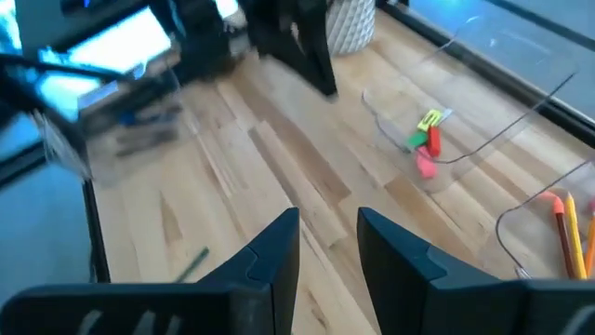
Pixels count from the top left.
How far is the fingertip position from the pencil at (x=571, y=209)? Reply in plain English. 45.0 cm from the fingertips.
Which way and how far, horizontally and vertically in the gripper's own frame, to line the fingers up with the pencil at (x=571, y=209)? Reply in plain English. It's 34.4 cm to the right and 13.4 cm down.
